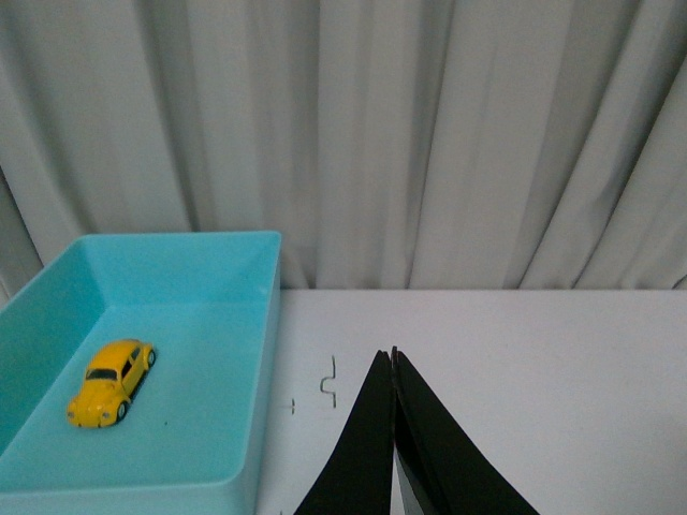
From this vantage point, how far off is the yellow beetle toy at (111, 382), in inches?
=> 15.6
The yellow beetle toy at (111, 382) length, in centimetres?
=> 8.8
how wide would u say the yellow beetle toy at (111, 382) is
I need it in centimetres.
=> 4.7
